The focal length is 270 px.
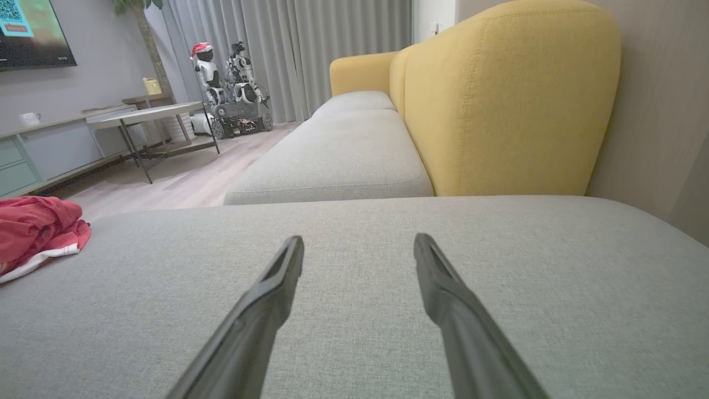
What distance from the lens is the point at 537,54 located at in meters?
0.466

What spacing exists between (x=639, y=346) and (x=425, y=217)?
260 mm

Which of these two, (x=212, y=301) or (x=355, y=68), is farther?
(x=355, y=68)

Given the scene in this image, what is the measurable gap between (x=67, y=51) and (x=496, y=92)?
330.8 centimetres

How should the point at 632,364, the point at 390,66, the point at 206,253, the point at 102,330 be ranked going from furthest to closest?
1. the point at 390,66
2. the point at 206,253
3. the point at 102,330
4. the point at 632,364

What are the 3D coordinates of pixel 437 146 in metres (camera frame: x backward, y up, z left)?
(-0.681, 0.187, -0.207)

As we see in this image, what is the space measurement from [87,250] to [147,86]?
3.110 m

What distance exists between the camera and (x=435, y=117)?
68.5 cm

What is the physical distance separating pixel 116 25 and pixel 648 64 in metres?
4.050

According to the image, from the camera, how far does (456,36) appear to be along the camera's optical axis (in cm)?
58.3

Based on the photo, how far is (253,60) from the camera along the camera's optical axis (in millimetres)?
3493

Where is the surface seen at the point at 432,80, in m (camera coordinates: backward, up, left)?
(-0.735, 0.383, -0.213)

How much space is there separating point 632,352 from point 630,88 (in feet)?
1.733

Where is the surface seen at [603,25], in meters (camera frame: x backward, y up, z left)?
(-0.446, 0.342, -0.434)

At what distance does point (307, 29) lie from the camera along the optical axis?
3.301 metres

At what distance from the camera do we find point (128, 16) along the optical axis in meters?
2.760

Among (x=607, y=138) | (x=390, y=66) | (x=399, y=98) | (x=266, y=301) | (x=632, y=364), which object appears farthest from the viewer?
(x=390, y=66)

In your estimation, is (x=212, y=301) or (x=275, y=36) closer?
(x=212, y=301)

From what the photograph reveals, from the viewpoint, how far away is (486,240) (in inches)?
13.55

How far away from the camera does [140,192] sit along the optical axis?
5.955 feet

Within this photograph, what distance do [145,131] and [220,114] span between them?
0.778 meters

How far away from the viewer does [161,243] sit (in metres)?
0.417

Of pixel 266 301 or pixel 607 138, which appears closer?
pixel 266 301
